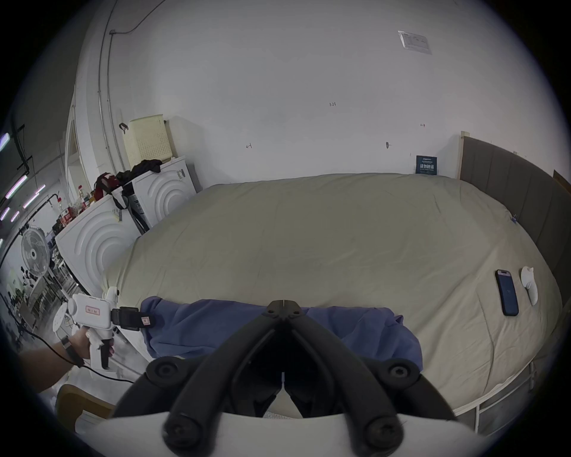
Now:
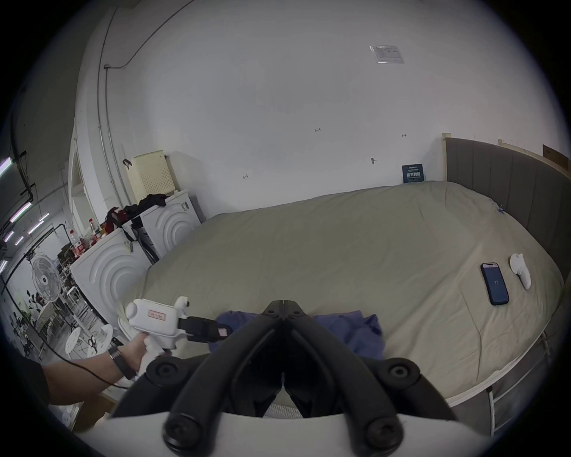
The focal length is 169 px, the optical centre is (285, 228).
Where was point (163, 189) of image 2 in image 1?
[159, 155]
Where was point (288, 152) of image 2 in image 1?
[297, 124]
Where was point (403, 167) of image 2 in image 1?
[417, 157]
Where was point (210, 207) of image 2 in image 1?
[207, 177]
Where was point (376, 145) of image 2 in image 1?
[393, 129]
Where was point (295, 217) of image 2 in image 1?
[300, 193]
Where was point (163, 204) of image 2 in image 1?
[158, 171]
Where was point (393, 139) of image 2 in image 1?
[411, 127]
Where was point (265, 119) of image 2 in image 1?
[277, 88]
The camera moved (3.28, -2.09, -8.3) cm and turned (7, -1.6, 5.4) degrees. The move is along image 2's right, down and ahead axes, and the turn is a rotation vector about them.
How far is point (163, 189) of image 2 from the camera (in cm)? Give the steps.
In image 1: (159, 155)
Lens distortion: too large to triangulate
Estimated depth ≈ 129.8 cm
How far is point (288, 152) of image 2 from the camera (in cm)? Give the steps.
In image 1: (297, 124)
Lens distortion: too large to triangulate
Estimated depth ≈ 114.2 cm
